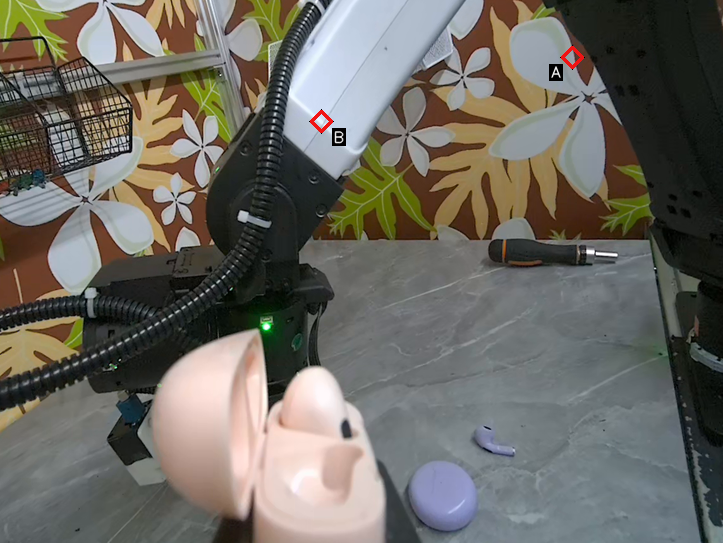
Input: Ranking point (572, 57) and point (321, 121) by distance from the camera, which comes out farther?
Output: Point (572, 57).
